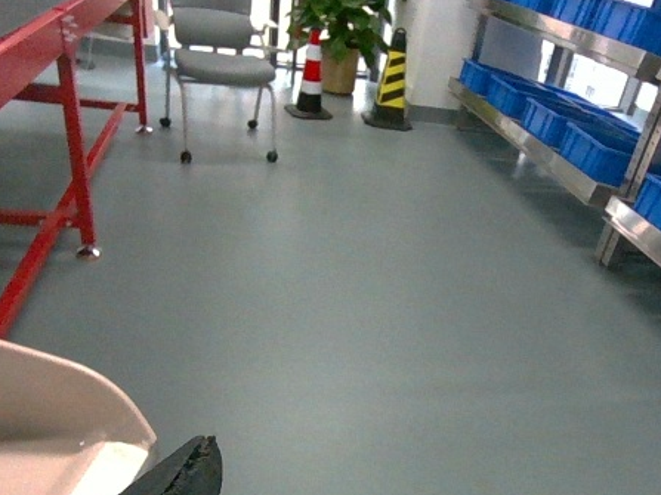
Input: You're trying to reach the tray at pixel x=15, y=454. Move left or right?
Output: left
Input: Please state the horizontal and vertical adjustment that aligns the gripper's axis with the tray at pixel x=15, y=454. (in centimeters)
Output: left by 16.8 and down by 9.4
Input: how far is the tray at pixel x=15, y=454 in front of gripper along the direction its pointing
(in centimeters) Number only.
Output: 9.6
